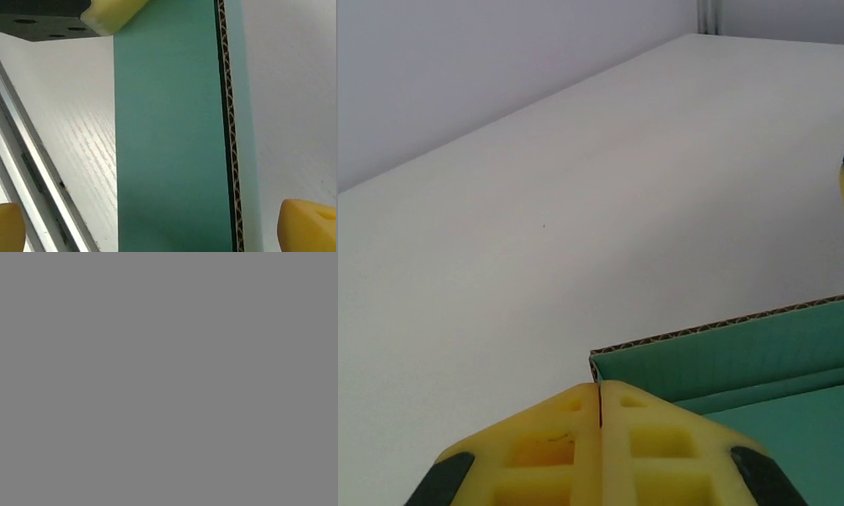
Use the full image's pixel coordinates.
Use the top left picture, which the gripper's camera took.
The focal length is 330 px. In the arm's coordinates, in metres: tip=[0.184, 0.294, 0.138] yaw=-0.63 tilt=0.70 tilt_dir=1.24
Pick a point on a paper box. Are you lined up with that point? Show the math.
Paper box: pixel (161, 143)
Spot straight below the gripper: (149, 216)
Error right in the picture ~ 0.005 m
Error up in the picture ~ 0.020 m
Picture right, in the arm's axes = (cos(yaw), sin(yaw)) = (cos(-0.63), sin(-0.63)) = (0.808, -0.589)
Picture up, in the arm's axes = (-sin(yaw), cos(yaw)) = (0.589, 0.808)
Move = error right * picture right + error up * picture up = 0.005 * (0.808, -0.589) + 0.020 * (0.589, 0.808) = (0.016, 0.013) m
Target = tip + move = (0.184, 0.294) + (0.016, 0.013) = (0.200, 0.307) m
Length of the move = sqrt(0.016**2 + 0.013**2) = 0.021 m
Lined up (within 0.02 m)? 0.021 >= 0.02, so no
